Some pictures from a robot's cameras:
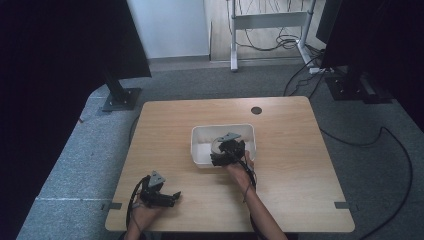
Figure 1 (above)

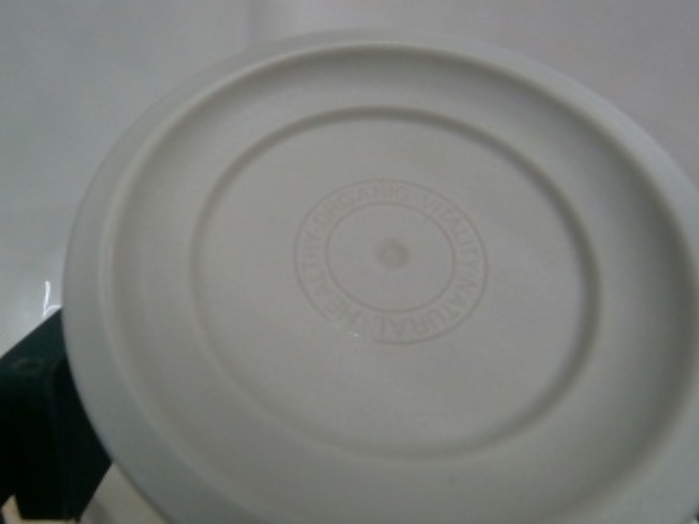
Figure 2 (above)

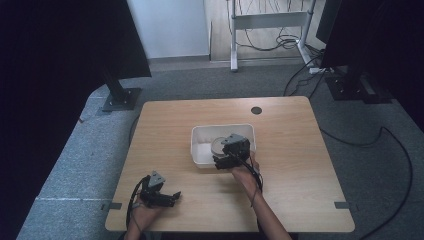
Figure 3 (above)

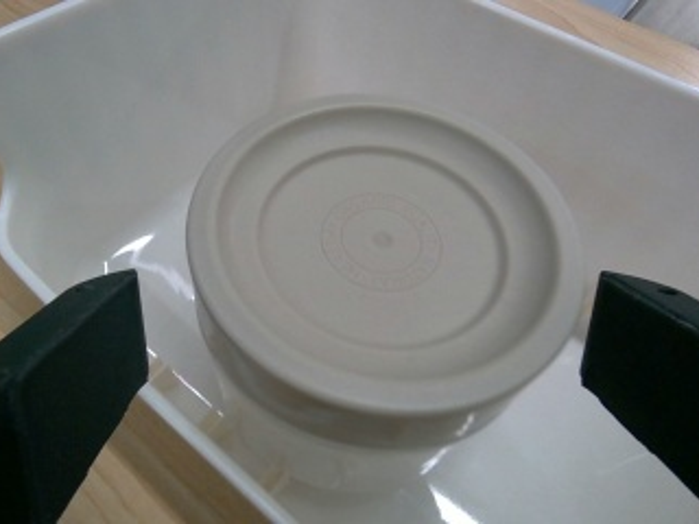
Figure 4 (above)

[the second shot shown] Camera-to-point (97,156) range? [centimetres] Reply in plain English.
About 14.3 cm from the camera.
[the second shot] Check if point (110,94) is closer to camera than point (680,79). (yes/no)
no
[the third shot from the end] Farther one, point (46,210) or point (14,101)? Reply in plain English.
Point (46,210), by depth.
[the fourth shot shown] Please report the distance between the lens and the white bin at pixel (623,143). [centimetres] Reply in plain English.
Depth: 15.0 cm.
